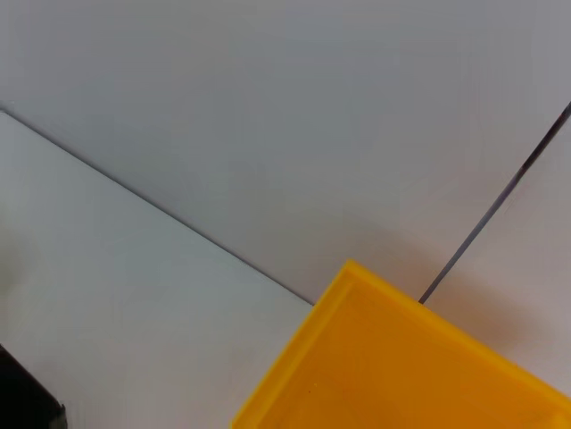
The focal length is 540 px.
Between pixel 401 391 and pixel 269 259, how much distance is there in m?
0.14

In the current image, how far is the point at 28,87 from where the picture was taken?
449mm

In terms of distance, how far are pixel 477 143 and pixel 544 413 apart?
138 millimetres

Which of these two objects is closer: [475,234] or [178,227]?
[475,234]

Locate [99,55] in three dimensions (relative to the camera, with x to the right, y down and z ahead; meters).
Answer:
(-0.134, -0.112, 0.382)

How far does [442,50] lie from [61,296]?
29.2cm

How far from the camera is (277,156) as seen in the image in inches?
13.62

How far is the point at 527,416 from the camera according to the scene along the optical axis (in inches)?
10.85

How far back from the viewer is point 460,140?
0.886ft

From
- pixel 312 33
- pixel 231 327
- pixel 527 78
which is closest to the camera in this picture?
pixel 527 78

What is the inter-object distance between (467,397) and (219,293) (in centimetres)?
19.0

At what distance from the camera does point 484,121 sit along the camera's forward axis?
0.848 feet

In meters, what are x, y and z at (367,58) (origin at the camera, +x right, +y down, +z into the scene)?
(0.038, -0.078, 0.271)

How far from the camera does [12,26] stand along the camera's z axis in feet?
1.36

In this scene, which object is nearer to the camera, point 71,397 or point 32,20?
point 71,397

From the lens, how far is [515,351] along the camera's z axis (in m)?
0.33

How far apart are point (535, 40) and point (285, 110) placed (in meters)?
0.14

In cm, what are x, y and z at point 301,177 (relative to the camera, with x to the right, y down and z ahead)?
(0.6, -2.4, 34.4)

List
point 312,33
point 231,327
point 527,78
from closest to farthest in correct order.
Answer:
point 527,78 < point 312,33 < point 231,327

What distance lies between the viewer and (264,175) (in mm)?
362

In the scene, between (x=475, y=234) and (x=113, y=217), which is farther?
(x=113, y=217)

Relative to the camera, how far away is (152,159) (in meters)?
0.42

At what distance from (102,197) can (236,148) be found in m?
0.15
